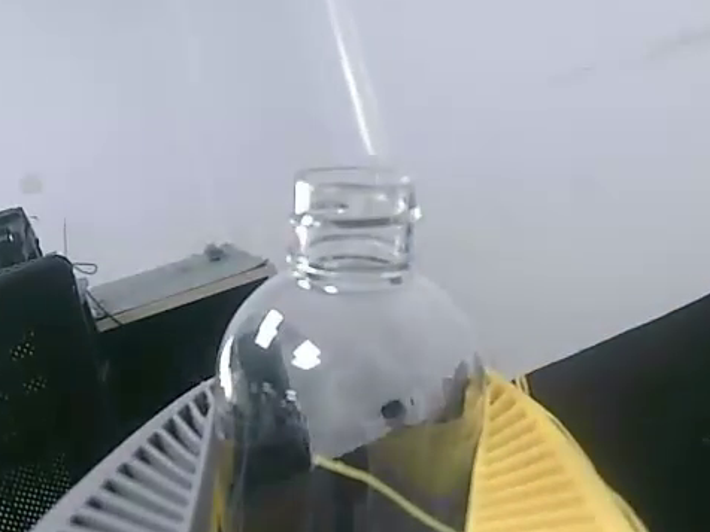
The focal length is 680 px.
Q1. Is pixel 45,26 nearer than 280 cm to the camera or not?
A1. yes

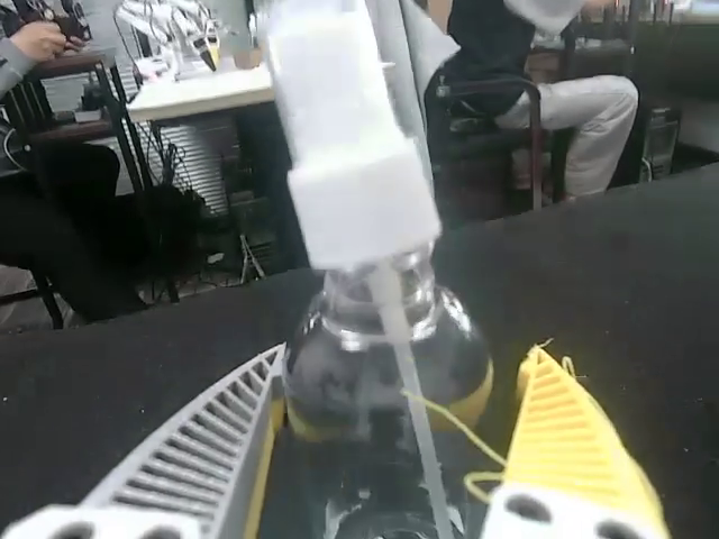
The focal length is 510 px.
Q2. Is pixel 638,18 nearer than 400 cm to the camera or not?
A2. yes

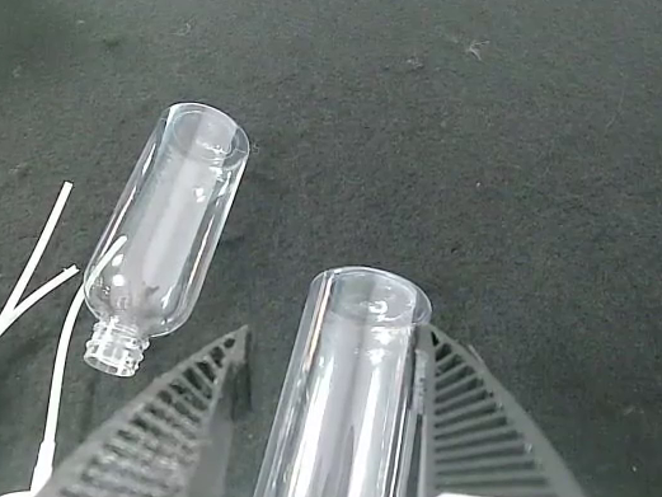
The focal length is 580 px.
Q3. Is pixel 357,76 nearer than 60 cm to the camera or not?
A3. yes

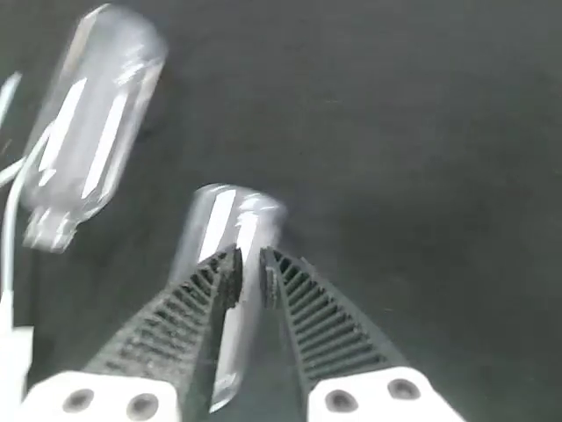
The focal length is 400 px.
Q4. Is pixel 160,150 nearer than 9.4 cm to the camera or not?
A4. no

